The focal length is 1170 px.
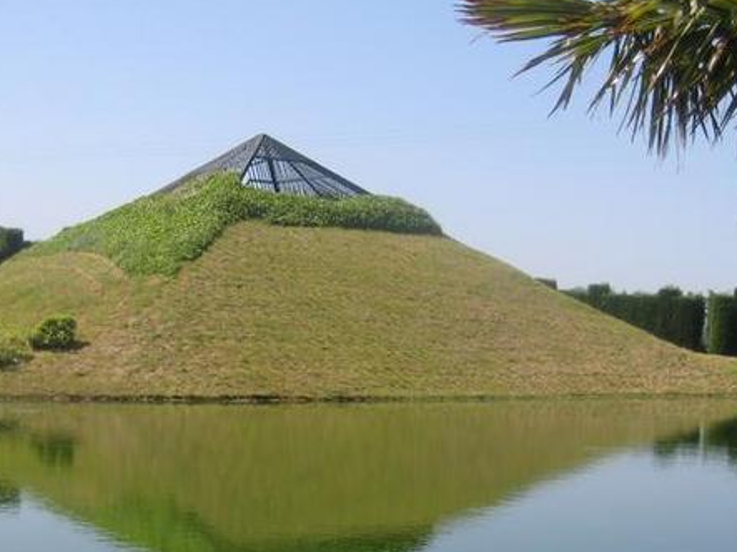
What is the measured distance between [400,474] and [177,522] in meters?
4.01

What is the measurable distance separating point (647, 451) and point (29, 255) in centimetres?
2328

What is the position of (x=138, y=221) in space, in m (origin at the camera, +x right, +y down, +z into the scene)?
(-6.68, -1.57, 33.68)

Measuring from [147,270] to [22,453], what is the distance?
49.1 ft

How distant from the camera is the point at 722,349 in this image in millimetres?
34549

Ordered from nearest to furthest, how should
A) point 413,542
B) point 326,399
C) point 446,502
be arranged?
point 413,542 < point 446,502 < point 326,399

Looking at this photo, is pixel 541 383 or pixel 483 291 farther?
pixel 483 291

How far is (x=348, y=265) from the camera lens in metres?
31.9

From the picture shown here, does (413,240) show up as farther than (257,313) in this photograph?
Yes

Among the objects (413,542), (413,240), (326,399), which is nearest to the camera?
(413,542)

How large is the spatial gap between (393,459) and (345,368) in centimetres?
942

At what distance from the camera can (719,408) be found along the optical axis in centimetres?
2480

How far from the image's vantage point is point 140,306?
27.0 m

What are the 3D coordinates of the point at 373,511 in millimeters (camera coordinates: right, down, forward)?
(47, 2377, 11864)

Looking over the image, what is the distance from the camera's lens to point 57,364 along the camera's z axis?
23216mm

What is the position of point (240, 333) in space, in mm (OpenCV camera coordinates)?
(-2858, 1282, 25968)

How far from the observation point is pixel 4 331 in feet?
79.8

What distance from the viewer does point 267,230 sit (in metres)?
33.1

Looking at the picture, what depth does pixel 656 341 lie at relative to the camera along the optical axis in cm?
3142

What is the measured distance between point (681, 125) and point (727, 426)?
56.6ft

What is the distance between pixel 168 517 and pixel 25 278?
2171cm

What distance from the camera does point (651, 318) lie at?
36.7 metres
